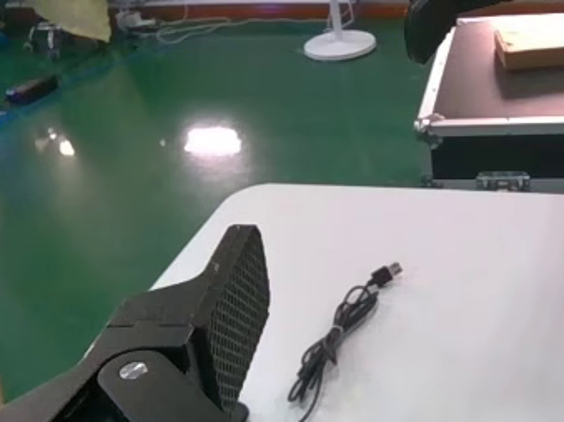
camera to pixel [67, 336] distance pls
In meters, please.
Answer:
2.027
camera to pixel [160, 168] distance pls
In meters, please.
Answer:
2.729
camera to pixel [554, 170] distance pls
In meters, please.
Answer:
1.563
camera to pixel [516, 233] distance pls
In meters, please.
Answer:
0.732
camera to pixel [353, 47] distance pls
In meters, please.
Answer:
3.423
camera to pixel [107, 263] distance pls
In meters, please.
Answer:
2.281
